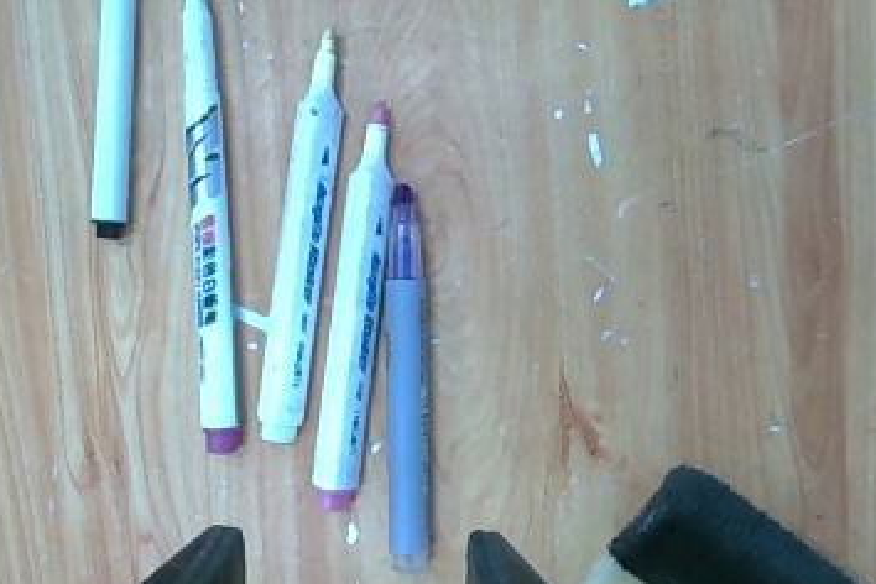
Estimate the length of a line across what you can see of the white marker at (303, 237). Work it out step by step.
Actual span: about 11.2 cm
Endpoints: (277, 442), (330, 32)
Span in pixels = sqrt((330 - 277)^2 + (442 - 32)^2) = 413 px
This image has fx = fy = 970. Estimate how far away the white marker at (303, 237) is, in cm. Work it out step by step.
Depth = focal length * actual span / span in pixels = 970 * 11.2 / 413 = 26.3 cm
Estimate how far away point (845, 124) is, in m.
0.24
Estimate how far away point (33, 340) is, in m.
0.29
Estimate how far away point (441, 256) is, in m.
0.26
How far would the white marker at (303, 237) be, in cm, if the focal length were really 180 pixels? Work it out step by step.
Depth = focal length * actual span / span in pixels = 180 * 11.2 / 413 = 4.9 cm
